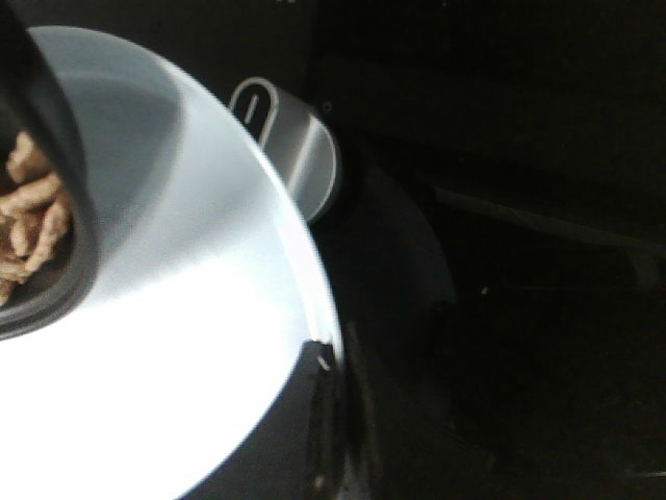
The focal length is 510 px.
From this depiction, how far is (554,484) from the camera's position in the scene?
14.1 cm

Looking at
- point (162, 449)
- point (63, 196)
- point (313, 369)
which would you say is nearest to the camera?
point (313, 369)

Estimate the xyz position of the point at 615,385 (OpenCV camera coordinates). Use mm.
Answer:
(75, 39, 137)

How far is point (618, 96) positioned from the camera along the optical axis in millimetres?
142

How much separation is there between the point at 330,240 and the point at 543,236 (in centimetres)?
6.8

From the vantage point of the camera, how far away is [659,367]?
13.3cm

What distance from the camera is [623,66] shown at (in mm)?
142

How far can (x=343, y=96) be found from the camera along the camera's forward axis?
0.177 m

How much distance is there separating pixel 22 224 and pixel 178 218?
3.9 centimetres

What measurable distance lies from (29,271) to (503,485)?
144mm

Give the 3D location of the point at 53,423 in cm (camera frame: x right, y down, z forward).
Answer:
(-8.8, 5.9, 16.4)

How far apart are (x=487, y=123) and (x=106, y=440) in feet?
0.495

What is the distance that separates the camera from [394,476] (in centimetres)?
6.7

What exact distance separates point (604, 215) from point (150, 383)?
0.450ft

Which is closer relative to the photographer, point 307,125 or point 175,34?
point 307,125

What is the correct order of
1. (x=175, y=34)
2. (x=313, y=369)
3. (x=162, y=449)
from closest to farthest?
(x=313, y=369) < (x=162, y=449) < (x=175, y=34)

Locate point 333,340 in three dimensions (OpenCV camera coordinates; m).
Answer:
(0.001, 0.023, 0.115)

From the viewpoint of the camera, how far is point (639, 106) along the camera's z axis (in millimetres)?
139

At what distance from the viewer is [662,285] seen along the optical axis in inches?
5.27

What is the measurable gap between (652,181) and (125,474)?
170 millimetres

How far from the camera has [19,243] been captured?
13.4 centimetres

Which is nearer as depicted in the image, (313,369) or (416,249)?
(313,369)

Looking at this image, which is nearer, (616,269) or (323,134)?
(616,269)
